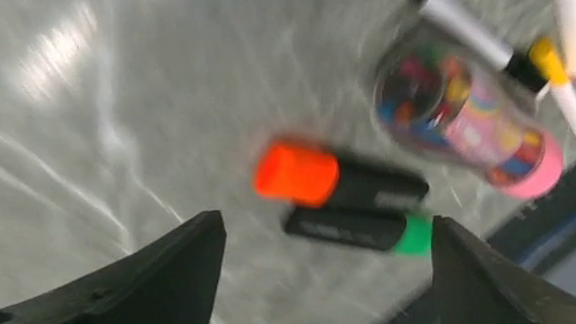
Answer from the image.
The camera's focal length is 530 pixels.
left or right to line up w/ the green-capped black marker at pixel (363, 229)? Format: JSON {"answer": "right"}
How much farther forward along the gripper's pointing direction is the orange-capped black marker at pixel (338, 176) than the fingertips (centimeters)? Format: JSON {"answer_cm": 7.5}
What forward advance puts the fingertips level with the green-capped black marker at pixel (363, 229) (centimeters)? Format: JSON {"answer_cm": 7.7}
